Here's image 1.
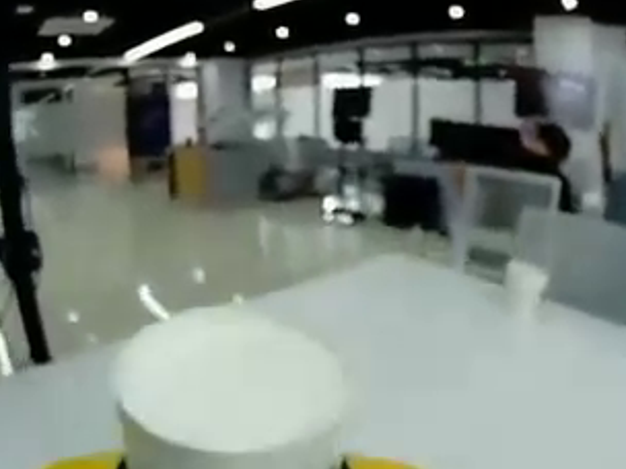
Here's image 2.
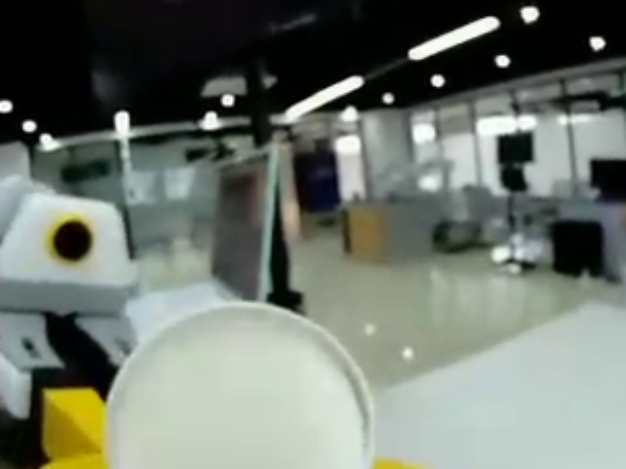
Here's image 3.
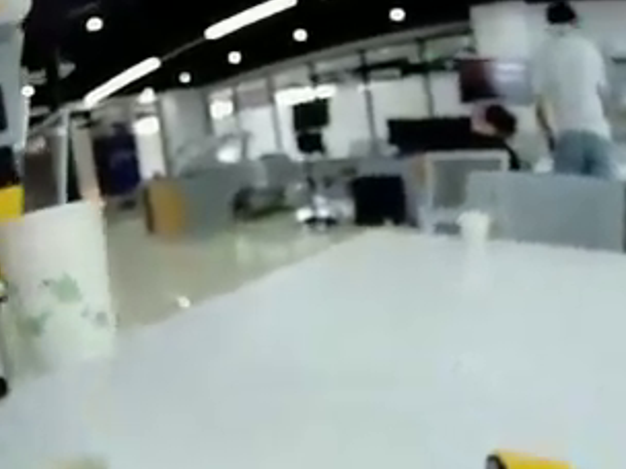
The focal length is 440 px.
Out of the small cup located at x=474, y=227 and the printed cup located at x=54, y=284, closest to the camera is the printed cup.
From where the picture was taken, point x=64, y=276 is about 0.19 meters away.
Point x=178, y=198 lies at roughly 5.21 meters from the camera.
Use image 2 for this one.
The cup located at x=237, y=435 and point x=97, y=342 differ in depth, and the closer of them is the cup located at x=237, y=435.
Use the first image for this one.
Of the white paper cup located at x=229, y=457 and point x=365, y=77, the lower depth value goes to the white paper cup located at x=229, y=457.
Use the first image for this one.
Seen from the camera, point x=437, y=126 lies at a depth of 4.96 meters.
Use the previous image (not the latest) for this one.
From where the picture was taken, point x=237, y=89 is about 5.95 meters away.
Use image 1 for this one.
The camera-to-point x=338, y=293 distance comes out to 0.80 meters.
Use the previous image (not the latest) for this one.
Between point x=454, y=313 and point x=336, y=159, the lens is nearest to point x=454, y=313.
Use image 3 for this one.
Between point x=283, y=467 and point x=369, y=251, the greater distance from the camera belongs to point x=369, y=251.
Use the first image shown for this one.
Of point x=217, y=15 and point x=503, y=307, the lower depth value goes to point x=503, y=307.
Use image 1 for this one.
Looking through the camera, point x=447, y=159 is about 4.72 meters away.
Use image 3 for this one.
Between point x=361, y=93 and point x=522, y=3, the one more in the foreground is point x=522, y=3.
